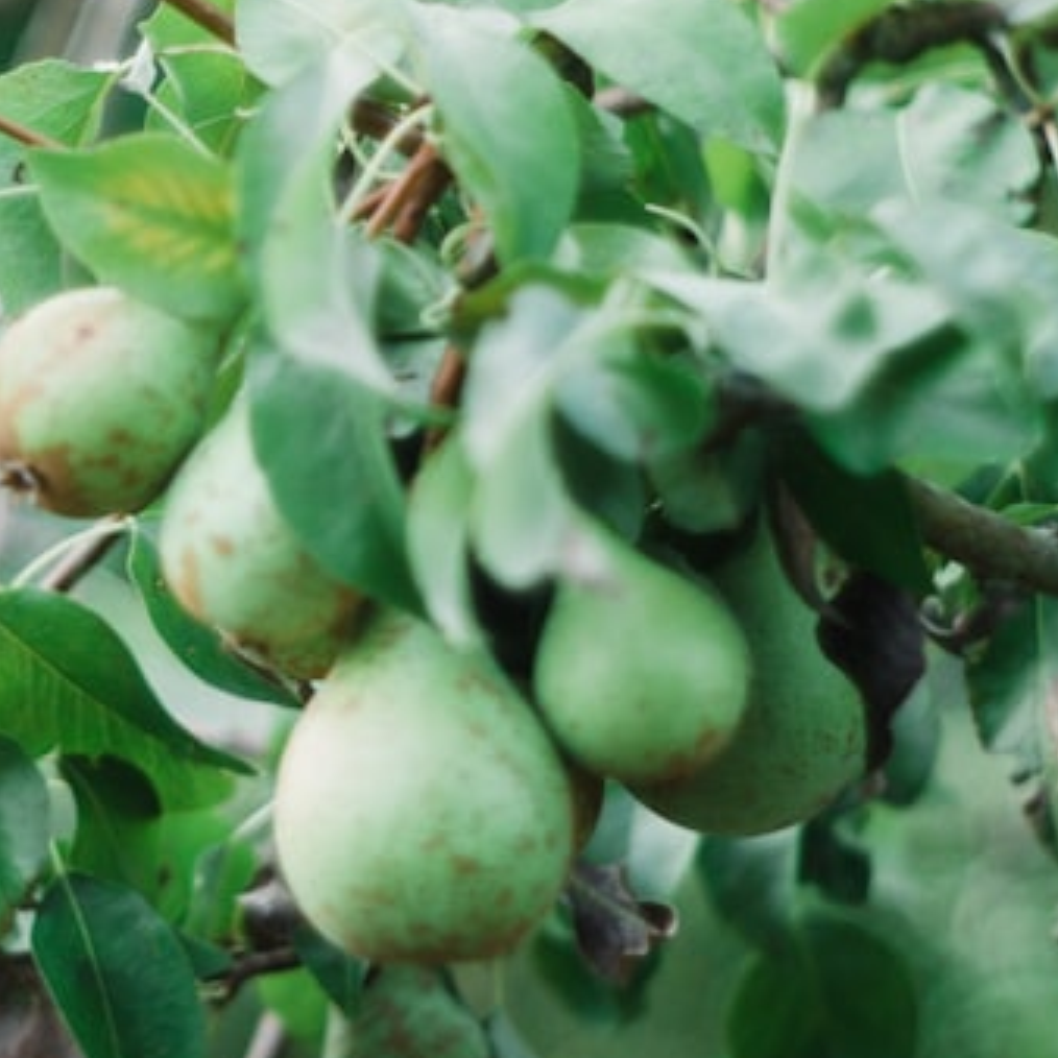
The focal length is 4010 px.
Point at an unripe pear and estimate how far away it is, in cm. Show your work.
Position in the image: (421, 802)
Edges: (383, 611), (455, 962)
Span in pixels = sqrt((455 - 383)^2 + (962 - 611)^2) = 358 px
Physical span: about 6.2 cm
Distance from the camera = focal length * physical span / span in pixels = 4010 * 6.2 / 358 = 69.4 cm
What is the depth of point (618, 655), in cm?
67.4
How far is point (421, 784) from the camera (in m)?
0.690
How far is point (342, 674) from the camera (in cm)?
71.4
